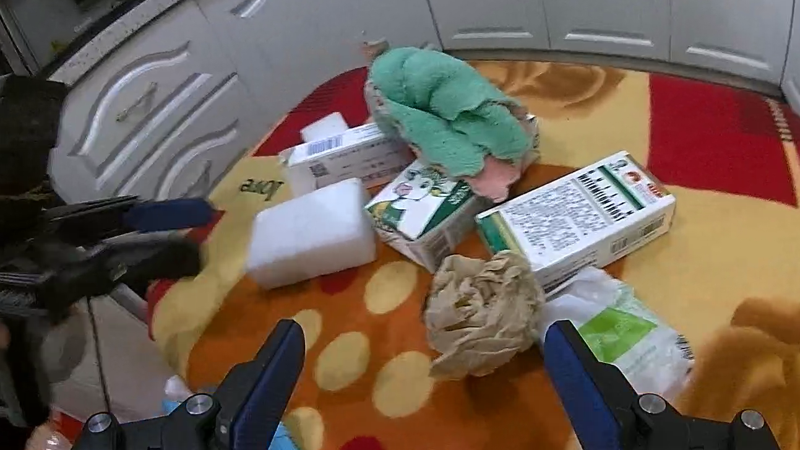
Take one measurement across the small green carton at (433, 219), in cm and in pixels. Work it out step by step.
Real size ≈ 5.6 cm
Opposite edges: (390, 182), (460, 242)
Size in pixels = sqrt((460 - 390)^2 + (242 - 182)^2) = 92 px
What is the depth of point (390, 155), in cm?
27.5
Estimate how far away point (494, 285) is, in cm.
15.4
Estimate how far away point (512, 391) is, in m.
0.167
